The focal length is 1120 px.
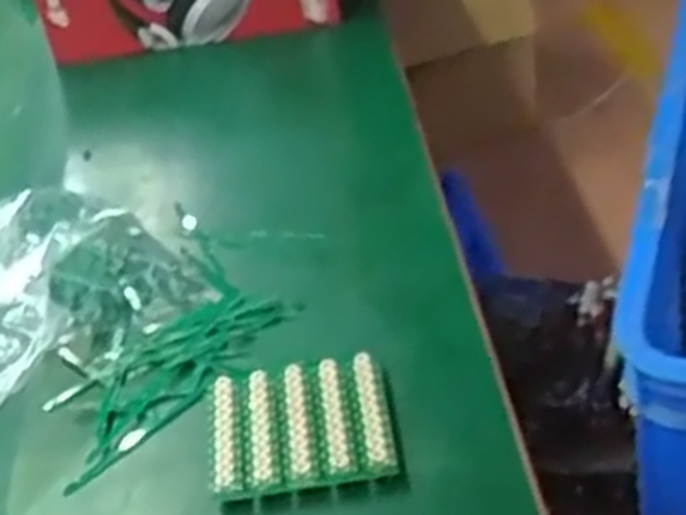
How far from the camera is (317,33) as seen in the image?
88.9cm

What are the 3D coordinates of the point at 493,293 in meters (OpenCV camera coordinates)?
(0.153, 0.037, 1.148)

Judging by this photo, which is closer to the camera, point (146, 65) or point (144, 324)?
point (144, 324)

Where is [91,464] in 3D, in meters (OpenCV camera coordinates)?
(-0.124, 0.102, 0.544)

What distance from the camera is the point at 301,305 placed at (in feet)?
2.044

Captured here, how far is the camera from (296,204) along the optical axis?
0.723 m

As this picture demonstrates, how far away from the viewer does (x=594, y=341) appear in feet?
3.511

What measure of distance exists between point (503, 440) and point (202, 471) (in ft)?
0.483

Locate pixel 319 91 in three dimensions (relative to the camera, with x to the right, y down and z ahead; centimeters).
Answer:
(-1.9, -12.9, 88.0)

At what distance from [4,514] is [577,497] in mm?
536

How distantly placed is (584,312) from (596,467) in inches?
8.23

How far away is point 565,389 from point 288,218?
1.421ft

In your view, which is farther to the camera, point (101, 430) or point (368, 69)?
point (368, 69)

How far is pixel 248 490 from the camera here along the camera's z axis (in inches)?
20.18

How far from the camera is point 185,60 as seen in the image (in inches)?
35.78

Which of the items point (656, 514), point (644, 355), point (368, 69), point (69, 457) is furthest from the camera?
point (368, 69)

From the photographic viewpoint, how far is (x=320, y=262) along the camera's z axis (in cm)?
65.7

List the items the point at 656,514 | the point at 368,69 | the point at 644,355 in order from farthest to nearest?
the point at 368,69 > the point at 656,514 > the point at 644,355

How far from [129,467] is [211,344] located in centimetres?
9.3

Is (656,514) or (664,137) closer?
(656,514)

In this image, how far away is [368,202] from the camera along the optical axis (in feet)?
2.353

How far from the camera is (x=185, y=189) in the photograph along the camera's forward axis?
74.1 centimetres

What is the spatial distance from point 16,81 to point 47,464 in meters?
1.001
